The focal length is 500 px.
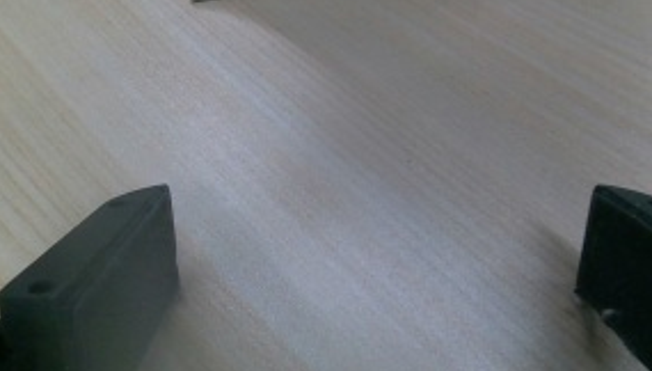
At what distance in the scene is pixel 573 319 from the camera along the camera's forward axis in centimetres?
9.9

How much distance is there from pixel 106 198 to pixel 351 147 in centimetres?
5.7

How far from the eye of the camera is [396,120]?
123 mm

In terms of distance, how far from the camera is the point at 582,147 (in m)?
0.12

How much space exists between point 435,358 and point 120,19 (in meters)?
0.12

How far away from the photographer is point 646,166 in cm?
11.6

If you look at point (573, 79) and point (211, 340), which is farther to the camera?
point (573, 79)

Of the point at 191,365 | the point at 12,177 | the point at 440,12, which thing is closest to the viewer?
the point at 191,365

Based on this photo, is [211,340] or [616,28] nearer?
[211,340]

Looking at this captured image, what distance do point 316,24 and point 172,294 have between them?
82 mm

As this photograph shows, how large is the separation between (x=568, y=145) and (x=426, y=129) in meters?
0.03

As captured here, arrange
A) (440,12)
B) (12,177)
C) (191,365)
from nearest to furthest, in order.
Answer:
(191,365) → (12,177) → (440,12)

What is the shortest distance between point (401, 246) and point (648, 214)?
0.05 meters

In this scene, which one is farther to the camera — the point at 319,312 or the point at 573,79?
the point at 573,79

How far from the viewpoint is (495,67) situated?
0.13 m

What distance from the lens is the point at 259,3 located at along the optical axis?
0.14m

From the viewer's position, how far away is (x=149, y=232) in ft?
0.26

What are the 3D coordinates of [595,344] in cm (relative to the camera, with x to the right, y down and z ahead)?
(5.3, 3.1, 9.7)

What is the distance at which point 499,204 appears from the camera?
0.11 m

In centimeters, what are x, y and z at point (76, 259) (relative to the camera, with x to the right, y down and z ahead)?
(-3.3, 1.0, 6.6)

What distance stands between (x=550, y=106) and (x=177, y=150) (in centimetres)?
9.3

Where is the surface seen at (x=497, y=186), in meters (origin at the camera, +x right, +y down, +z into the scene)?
(0.039, 0.000, 0.114)

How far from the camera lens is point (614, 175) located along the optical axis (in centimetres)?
11.5
